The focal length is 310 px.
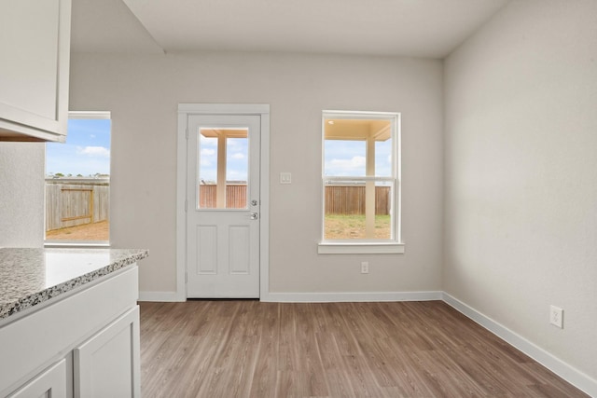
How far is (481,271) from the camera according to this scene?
9.28ft

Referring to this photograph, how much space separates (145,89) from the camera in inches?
132

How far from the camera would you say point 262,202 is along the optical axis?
337cm

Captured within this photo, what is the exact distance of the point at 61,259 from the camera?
45.2 inches

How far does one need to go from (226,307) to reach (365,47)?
305cm

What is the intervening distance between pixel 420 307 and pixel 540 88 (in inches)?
87.5

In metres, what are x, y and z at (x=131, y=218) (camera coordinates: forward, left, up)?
(3.35, 1.81, -0.21)

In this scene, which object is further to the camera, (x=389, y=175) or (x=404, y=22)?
(x=389, y=175)

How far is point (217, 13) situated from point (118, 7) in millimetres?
822

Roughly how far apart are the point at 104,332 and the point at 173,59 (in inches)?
123

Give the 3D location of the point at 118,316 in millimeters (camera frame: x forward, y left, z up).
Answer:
(1179, 682, -446)

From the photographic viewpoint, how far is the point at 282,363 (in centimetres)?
211

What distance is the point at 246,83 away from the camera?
3.38 m

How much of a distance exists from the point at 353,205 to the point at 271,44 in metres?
1.92

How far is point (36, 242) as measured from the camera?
1555mm

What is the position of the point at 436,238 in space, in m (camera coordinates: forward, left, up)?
(3.49, -1.55, -0.44)

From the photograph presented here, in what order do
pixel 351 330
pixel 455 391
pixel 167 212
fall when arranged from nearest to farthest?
pixel 455 391 → pixel 351 330 → pixel 167 212

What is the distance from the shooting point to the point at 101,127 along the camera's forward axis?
3.46 meters

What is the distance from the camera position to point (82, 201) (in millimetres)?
3438

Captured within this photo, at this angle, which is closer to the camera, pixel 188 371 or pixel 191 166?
pixel 188 371

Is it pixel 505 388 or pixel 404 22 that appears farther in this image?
pixel 404 22

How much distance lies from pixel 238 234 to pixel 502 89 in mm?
2806

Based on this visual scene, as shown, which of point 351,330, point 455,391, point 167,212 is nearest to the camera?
point 455,391
